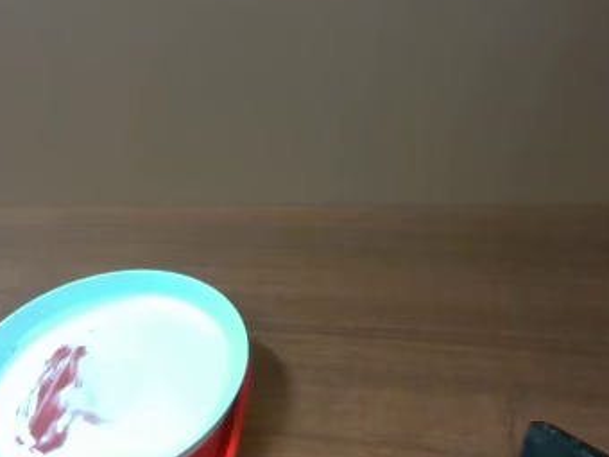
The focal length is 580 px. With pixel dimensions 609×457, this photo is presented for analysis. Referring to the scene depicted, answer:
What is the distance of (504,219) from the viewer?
57.2cm

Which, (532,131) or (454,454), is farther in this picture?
(532,131)

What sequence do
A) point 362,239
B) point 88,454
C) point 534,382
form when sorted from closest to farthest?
point 88,454 → point 534,382 → point 362,239

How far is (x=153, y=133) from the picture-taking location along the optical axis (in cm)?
60.6

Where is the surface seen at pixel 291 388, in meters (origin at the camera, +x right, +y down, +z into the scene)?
(-0.009, 0.101, 0.369)

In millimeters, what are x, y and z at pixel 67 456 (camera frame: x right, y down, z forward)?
(-133, 127, 310)

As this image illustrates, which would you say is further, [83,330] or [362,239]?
[362,239]

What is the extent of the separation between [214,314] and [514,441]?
196mm

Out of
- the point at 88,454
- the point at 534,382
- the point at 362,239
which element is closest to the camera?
the point at 88,454

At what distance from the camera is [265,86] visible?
578 millimetres

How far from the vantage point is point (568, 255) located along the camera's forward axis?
0.506 meters

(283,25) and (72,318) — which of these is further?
(283,25)

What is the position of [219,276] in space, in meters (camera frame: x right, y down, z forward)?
(-0.074, 0.041, 0.493)

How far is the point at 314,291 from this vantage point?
1.537 ft

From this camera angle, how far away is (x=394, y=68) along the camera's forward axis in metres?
0.563

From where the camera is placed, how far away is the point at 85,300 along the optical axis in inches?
16.22

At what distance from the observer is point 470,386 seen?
0.367 m

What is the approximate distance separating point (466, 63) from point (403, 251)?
0.187m

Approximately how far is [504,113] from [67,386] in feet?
1.490

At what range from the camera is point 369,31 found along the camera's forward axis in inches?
21.62

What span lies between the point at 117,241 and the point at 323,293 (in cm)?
22.4

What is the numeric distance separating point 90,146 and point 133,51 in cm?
11.9

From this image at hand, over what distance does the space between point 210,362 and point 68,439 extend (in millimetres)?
95
